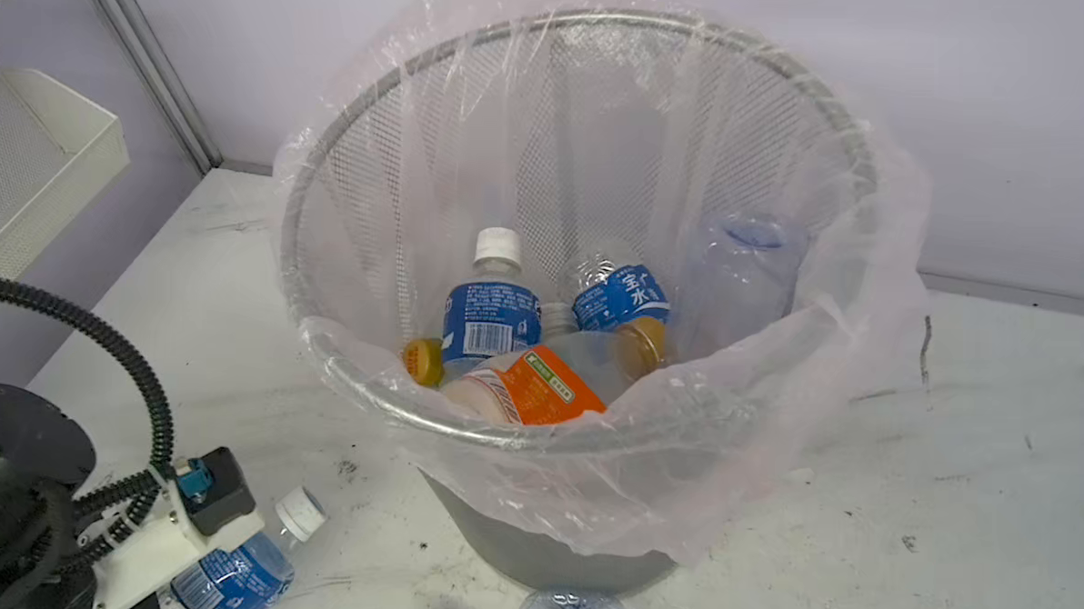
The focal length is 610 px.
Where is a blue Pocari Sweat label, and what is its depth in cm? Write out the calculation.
Position in the image: (623, 299)
Edge pixels: (574, 303), (662, 292)
Size in pixels = sqrt((662 - 574)^2 + (303 - 292)^2) = 89 px
True size ≈ 6.0 cm
Depth = focal length * true size / size in pixels = 610 * 6.0 / 89 = 41.1 cm
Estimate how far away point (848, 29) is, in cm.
44.3
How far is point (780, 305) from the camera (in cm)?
26.8
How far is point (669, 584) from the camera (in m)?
0.436
